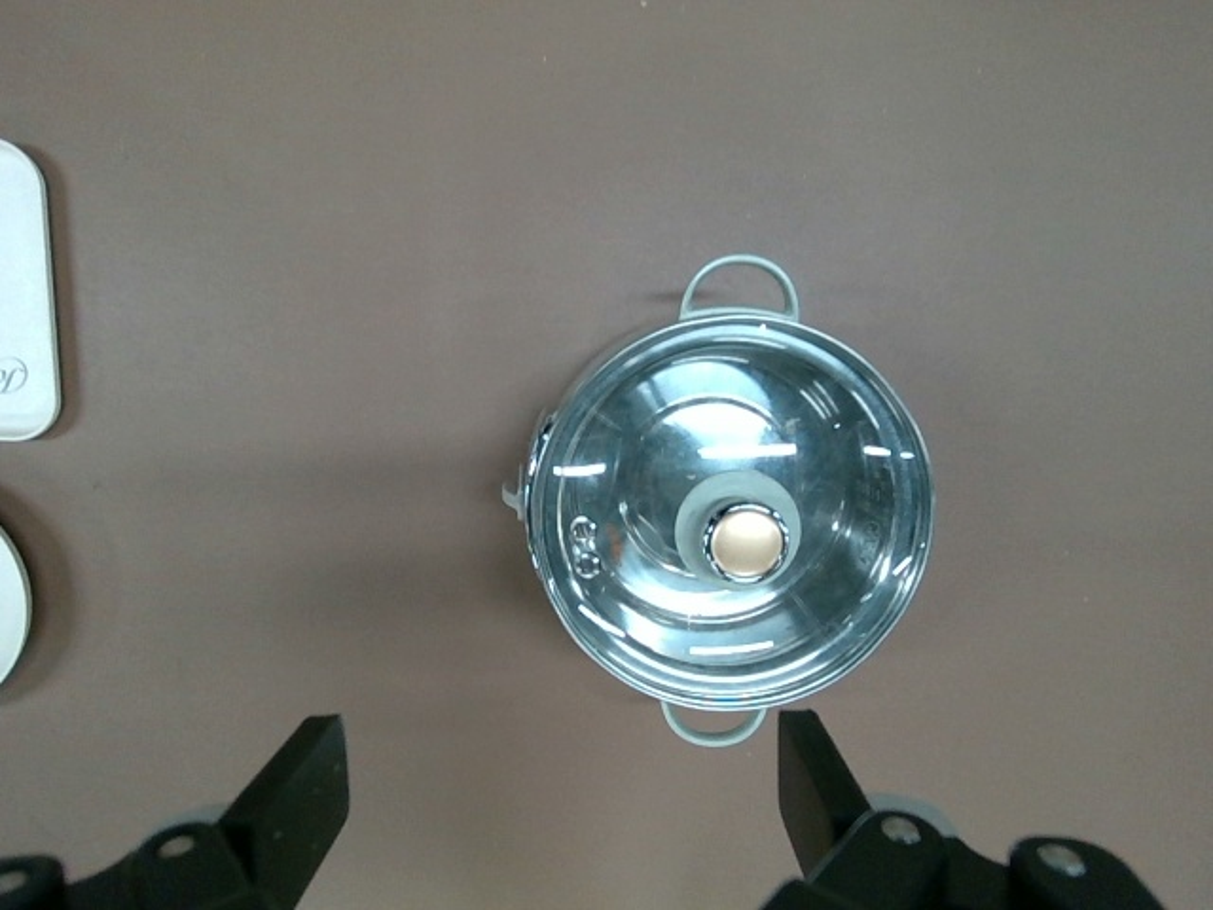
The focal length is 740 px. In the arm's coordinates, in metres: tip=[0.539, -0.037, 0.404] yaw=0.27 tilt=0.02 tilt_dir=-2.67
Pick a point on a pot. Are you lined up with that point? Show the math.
Pot: pixel (723, 501)
Where the gripper would land: (602, 482)
Gap right in the picture ≈ 0.067 m
Gap up in the picture ≈ 0.007 m (as if seen from straight overhead; perspective puts the point's pixel below the landing spot)
Picture right, in the arm's axes = (cos(yaw), sin(yaw)) = (cos(0.27), sin(0.27)) = (0.964, 0.267)
Picture up, in the arm's axes = (-sin(yaw), cos(yaw)) = (-0.267, 0.964)
Move = gap right × picture right + gap up × picture up = 0.067 × (0.964, 0.267) + 0.007 × (-0.267, 0.964) = (0.063, 0.025) m
New position = tip + move = (0.539, -0.037) + (0.063, 0.025) = (0.602, -0.012) m
Length of the move = √(0.063² + 0.025²) = 0.068 m
Lined up (within 0.02 m)? 0.068 ≥ 0.02, so no
